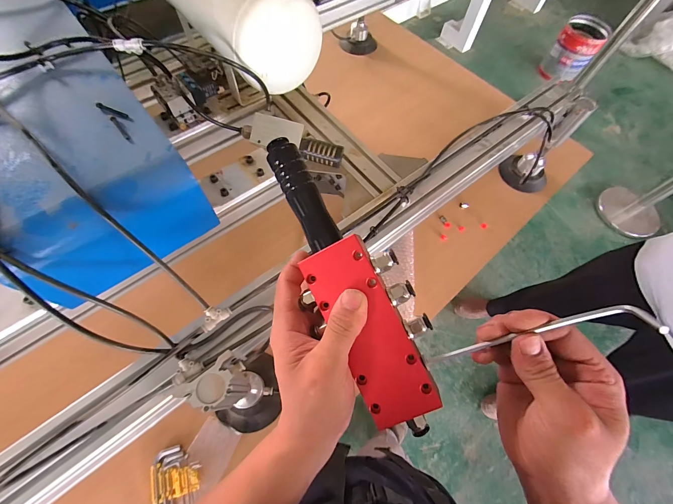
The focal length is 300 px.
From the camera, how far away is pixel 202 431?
0.568 meters

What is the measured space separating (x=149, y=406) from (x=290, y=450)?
0.303 metres

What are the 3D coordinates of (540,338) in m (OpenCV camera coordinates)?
(0.130, 0.056, 0.192)

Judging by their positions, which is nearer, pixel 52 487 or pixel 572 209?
pixel 52 487

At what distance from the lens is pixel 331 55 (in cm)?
100.9

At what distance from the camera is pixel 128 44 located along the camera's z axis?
1.435ft

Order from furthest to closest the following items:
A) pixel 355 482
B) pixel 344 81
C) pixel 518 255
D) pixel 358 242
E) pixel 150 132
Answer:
pixel 518 255
pixel 344 81
pixel 150 132
pixel 355 482
pixel 358 242

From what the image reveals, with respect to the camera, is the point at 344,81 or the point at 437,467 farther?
the point at 437,467

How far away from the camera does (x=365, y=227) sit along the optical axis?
20.90 inches

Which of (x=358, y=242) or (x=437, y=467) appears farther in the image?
(x=437, y=467)

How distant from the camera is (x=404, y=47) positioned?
1121 millimetres

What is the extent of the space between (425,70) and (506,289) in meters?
1.041

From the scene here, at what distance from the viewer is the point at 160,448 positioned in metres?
0.557

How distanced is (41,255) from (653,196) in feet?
7.854

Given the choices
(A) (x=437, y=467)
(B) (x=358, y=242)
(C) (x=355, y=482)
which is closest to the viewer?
(B) (x=358, y=242)

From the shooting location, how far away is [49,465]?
360 millimetres

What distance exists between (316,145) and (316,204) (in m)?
0.366

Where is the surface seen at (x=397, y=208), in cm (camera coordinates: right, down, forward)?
(11.2, -8.0, 55.1)

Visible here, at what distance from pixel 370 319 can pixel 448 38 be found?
2.492 meters

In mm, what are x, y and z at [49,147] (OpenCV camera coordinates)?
(-360, -131, 376)

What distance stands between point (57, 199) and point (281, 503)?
0.392m

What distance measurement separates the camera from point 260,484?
0.205 m

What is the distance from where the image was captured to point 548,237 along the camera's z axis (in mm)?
1572
